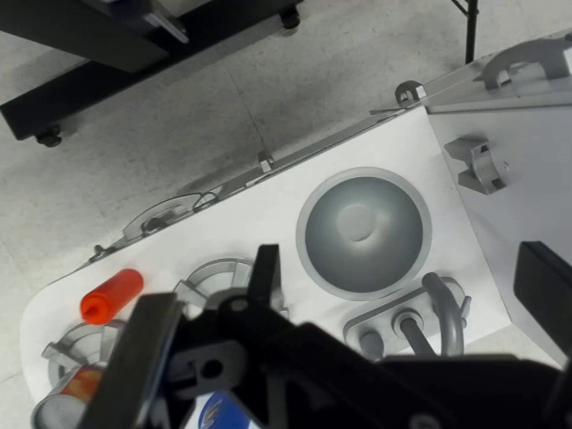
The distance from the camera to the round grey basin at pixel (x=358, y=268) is 54.8 centimetres.
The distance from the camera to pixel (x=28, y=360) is 57.1 centimetres.
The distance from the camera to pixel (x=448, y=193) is 50.5 centimetres.
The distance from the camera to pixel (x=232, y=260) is 53.7 centimetres.
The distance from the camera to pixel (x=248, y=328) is 10.5 centimetres.
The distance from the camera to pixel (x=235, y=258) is 53.9 centimetres.
